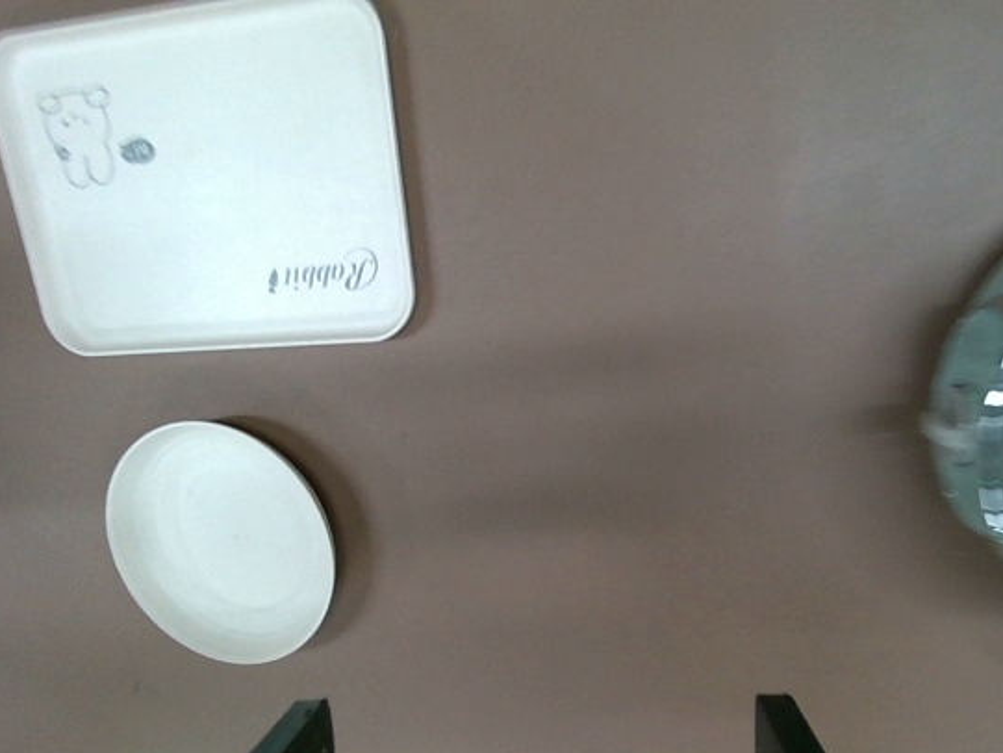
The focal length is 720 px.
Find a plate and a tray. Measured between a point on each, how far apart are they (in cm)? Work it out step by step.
Plate: at (223, 540), depth ≈ 57.7 cm
Tray: at (199, 177), depth ≈ 49.1 cm
Difference in the image plane ≈ 26.3 cm
Depth difference = 57.7 - 49.1 = 8.6 cm
Straight-line distance = √(difference in the image plane² + depth difference²) = √(26.3² + 8.6²) = 27.7 cm
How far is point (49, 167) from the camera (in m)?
0.521
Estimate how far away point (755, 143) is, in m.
0.409
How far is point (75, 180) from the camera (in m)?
0.517
